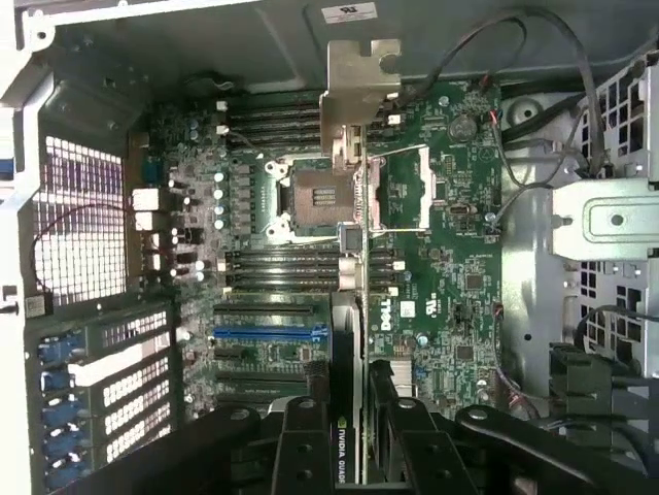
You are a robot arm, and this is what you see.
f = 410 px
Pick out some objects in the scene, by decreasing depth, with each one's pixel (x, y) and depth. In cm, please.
- green motherboard: [265, 221], 35.4 cm
- black cable: [546, 143], 33.1 cm
- black cable: [538, 122], 32.7 cm
- black cable: [531, 410], 32.6 cm
- black cable: [555, 85], 32.5 cm
- black cable: [509, 383], 32.2 cm
- black cable: [581, 331], 31.9 cm
- black cable: [549, 423], 26.6 cm

